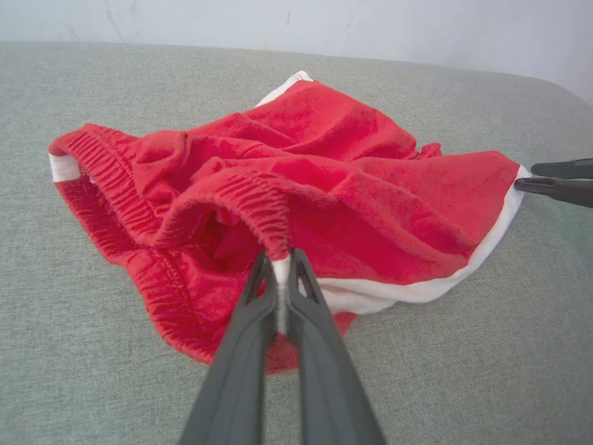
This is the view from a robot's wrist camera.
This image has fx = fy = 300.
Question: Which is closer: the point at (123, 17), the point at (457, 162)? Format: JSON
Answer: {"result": "point at (457, 162)"}

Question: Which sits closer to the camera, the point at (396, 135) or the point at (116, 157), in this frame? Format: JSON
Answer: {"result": "point at (116, 157)"}

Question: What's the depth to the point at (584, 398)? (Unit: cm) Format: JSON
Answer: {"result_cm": 18.6}

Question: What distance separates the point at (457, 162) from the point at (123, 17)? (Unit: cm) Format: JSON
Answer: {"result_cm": 50.0}

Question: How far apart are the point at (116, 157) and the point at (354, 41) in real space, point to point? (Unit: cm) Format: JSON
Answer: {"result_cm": 53.5}

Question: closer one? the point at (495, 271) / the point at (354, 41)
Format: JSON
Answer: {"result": "point at (495, 271)"}

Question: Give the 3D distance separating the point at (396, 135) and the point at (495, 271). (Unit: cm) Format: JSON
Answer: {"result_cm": 13.3}

